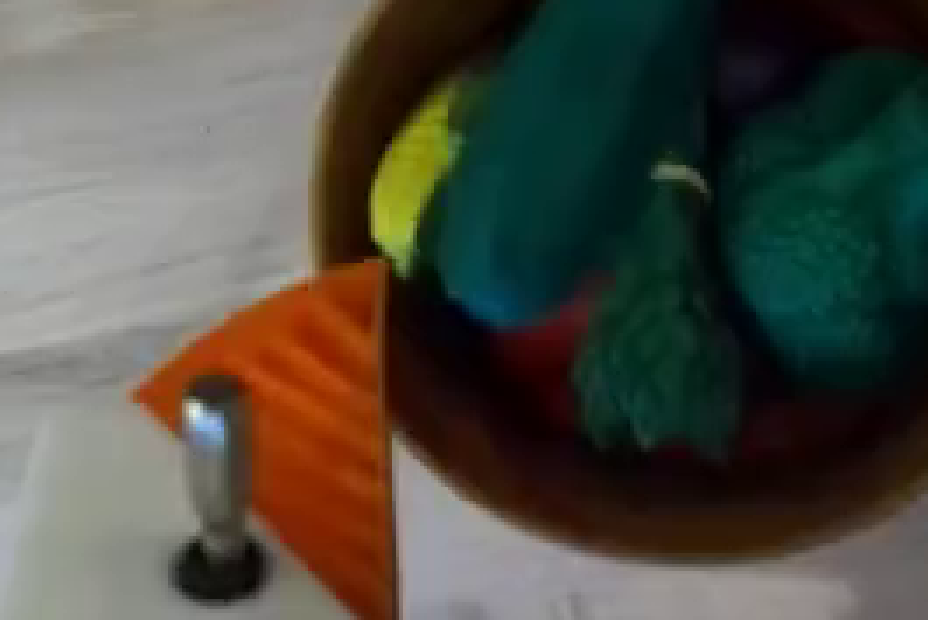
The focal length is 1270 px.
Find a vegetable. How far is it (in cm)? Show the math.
Location: (579, 110)
Opposite edges: (506, 61), (664, 153)
Apparent size = sqrt((664 - 506)^2 + (153 - 61)^2) = 183 px
Real size ≈ 3.6 cm
Depth = focal length * real size / apparent size = 1270 * 3.6 / 183 = 25.0 cm
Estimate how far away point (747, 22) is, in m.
0.279
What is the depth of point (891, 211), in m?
0.233
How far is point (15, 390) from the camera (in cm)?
40.4
